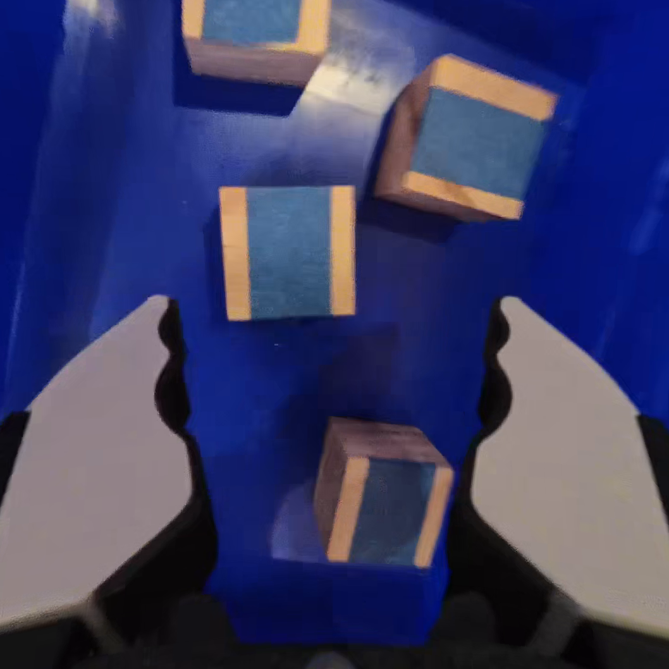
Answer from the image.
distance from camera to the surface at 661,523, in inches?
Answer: 3 inches
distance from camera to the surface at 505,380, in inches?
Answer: 4 inches
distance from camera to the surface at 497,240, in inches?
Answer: 8 inches
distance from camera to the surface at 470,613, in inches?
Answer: 2 inches
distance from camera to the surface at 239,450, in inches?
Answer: 8 inches
